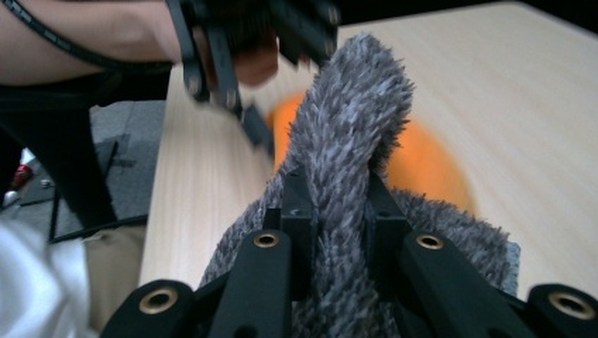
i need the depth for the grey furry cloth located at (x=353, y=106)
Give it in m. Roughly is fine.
0.09 m
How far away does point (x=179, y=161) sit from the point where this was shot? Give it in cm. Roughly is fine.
31 cm
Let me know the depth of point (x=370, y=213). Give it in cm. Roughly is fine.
7 cm
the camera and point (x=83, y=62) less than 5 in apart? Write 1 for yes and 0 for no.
0
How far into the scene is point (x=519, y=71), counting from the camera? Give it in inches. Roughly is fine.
15 in
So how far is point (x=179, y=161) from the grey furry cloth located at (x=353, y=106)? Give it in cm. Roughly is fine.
26 cm
